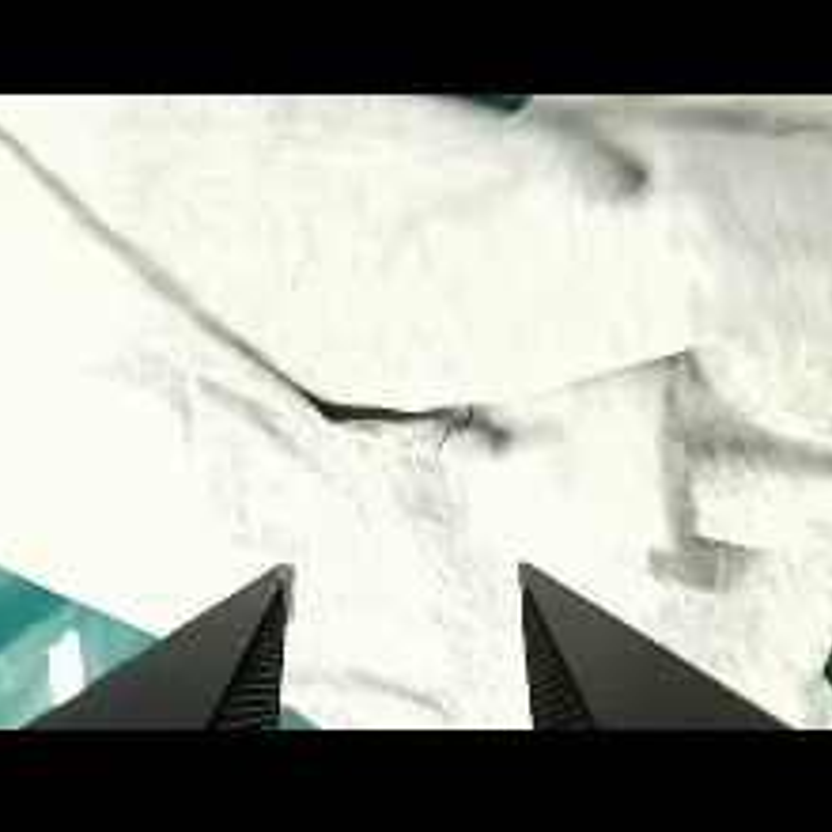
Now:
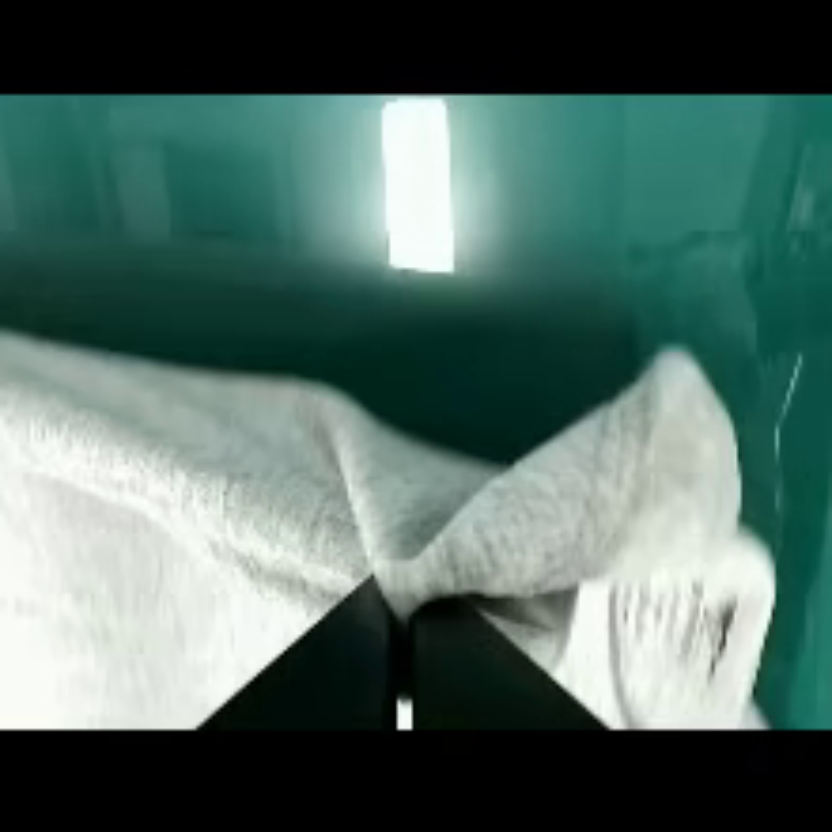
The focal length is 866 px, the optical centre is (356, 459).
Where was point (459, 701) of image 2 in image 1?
on the gripper
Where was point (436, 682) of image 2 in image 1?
on the gripper
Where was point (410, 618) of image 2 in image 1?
on the gripper
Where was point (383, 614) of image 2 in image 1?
on the gripper
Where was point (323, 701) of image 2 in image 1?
on the gripper
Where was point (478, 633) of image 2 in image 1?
on the gripper
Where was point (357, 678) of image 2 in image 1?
on the gripper
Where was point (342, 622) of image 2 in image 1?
on the gripper
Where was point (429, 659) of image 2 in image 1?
on the gripper
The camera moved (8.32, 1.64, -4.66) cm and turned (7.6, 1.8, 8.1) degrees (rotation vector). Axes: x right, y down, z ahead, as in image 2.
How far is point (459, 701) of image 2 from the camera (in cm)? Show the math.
Same point in image 1: it moves with the camera, so can't triangulate
Depth ≈ 11.1 cm
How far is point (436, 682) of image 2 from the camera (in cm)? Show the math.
Same point in image 1: it moves with the camera, so can't triangulate
Depth ≈ 11.8 cm
